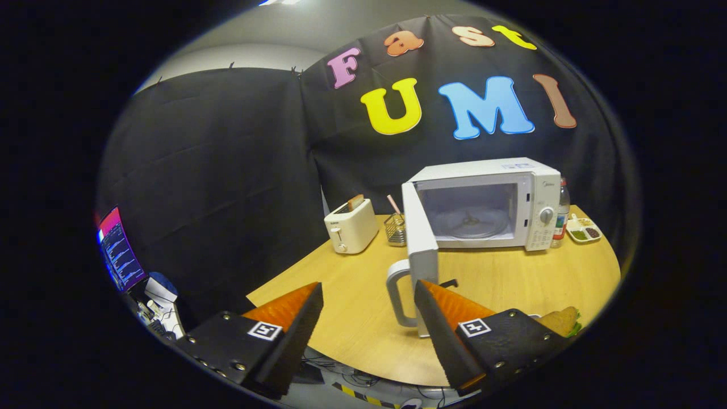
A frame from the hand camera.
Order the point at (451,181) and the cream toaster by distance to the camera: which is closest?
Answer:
the point at (451,181)
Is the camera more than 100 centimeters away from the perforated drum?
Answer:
I can't see the perforated drum here.
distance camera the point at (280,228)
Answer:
~90.0 centimeters
